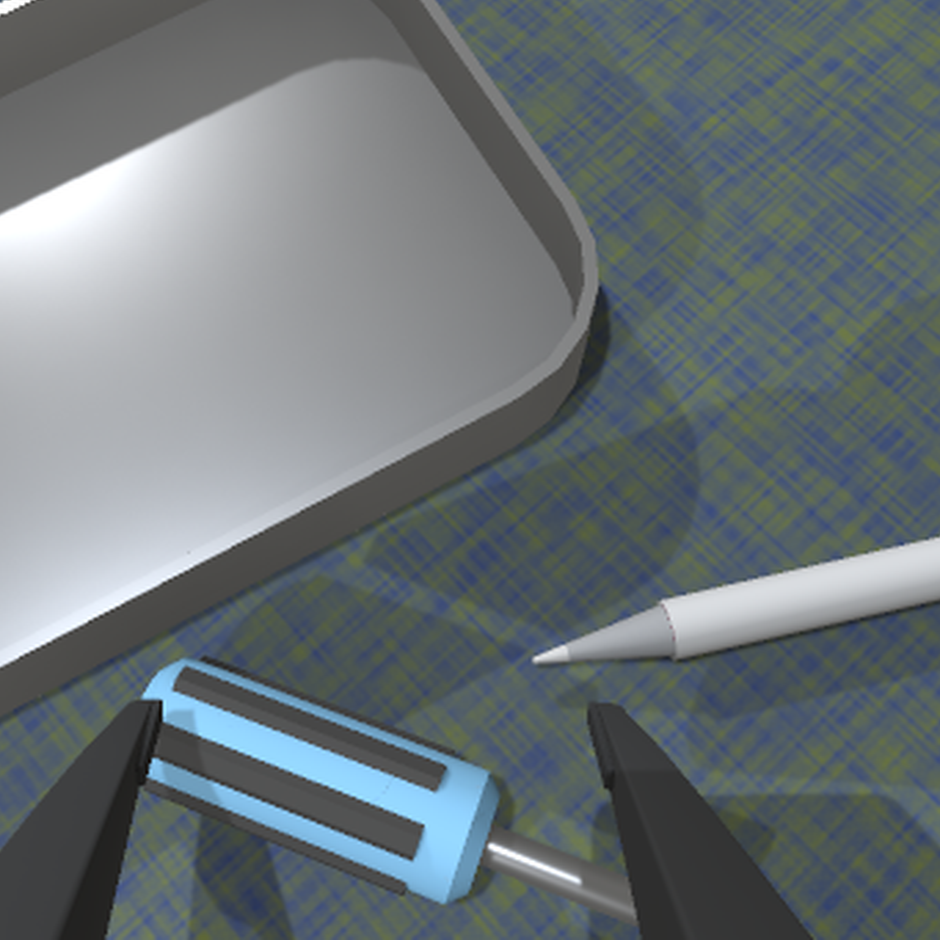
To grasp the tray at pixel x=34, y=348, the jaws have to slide left.
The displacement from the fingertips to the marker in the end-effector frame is 10 cm right, 1 cm up and 3 cm forward.
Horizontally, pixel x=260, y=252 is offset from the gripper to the left.
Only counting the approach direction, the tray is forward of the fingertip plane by 8 cm.
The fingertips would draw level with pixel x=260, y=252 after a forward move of 9 cm.
